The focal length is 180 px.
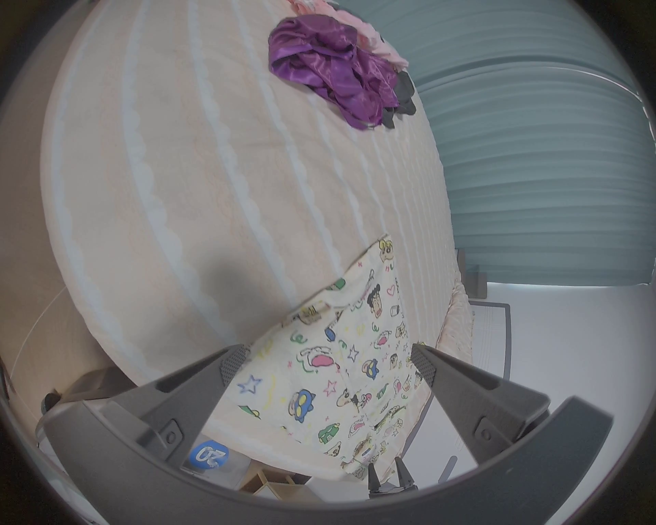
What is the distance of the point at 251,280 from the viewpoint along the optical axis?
0.158 m

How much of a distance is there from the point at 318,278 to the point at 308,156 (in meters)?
0.155

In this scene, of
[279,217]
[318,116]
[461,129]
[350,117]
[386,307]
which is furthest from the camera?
[461,129]

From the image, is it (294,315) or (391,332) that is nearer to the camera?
(294,315)

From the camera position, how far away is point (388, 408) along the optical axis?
37.0 centimetres

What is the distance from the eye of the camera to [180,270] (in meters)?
0.114

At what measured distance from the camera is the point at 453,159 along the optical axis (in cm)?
103.2

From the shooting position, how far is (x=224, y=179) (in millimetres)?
136

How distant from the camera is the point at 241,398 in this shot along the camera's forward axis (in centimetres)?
12.9

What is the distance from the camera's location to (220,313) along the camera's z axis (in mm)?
136

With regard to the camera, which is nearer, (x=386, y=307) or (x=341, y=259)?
(x=341, y=259)

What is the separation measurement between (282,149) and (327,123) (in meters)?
0.108

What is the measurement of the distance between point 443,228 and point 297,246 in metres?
0.884

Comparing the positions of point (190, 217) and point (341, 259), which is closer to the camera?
point (190, 217)

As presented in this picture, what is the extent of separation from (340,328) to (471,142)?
1.530 m

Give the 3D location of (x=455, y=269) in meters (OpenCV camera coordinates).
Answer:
(0.881, 0.049, 1.053)

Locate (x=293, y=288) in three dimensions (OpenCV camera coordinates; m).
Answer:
(-0.037, 0.028, 0.191)

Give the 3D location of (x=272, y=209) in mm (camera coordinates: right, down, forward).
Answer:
(-56, -55, 172)

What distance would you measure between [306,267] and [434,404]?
45.55 inches

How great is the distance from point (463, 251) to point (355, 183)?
1702 mm

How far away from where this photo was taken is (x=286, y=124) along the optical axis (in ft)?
0.583

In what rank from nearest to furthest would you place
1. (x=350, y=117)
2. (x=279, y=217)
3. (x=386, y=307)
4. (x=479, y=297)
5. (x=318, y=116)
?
(x=279, y=217)
(x=318, y=116)
(x=350, y=117)
(x=386, y=307)
(x=479, y=297)

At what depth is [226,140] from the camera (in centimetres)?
13.3
